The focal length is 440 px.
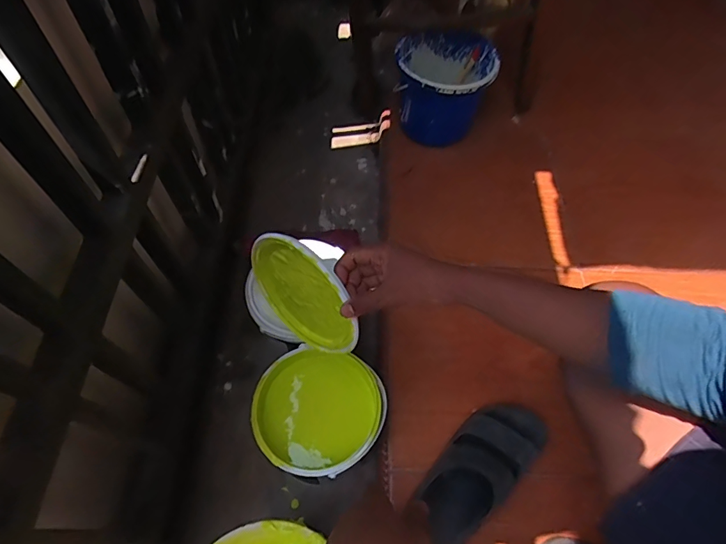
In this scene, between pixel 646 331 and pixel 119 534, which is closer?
pixel 646 331

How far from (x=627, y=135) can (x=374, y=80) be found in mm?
741

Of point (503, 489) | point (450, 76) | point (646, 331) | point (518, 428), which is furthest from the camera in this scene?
point (450, 76)

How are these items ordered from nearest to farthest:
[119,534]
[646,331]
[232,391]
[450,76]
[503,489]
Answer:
[646,331] → [119,534] → [503,489] → [232,391] → [450,76]

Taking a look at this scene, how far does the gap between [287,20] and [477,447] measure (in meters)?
1.409

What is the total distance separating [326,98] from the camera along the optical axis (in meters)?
1.274

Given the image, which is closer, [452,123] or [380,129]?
[452,123]

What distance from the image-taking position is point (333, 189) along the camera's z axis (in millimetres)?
1122

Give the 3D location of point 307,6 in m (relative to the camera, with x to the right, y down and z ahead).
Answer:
(-0.204, -0.970, 1.595)

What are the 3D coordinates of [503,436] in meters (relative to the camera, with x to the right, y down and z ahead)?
(0.224, 0.261, 0.694)

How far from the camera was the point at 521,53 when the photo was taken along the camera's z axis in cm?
109.0

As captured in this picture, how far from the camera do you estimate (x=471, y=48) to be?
108.7 cm

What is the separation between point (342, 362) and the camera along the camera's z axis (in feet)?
2.237

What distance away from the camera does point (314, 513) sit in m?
0.730

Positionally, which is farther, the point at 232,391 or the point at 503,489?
the point at 232,391

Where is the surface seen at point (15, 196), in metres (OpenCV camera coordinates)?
(-0.339, -0.073, 0.425)

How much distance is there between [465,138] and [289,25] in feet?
2.504

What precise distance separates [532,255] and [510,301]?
557mm

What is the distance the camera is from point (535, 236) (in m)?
0.979

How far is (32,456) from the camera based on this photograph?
14.55 inches

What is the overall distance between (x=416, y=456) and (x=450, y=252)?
1.581 ft

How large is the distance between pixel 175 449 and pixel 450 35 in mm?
1097

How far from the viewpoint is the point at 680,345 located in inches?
13.98
